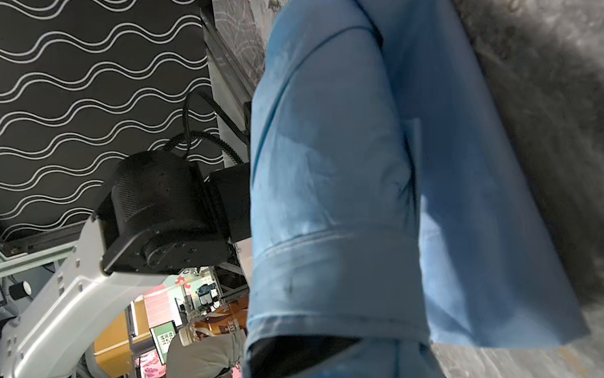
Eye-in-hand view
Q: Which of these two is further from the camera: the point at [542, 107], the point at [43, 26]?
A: point at [43, 26]
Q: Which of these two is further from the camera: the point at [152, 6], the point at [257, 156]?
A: point at [152, 6]
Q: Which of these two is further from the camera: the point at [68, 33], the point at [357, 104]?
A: point at [68, 33]
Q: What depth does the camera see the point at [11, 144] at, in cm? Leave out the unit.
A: 49.6
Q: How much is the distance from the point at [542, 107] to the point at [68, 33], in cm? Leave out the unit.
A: 52.6
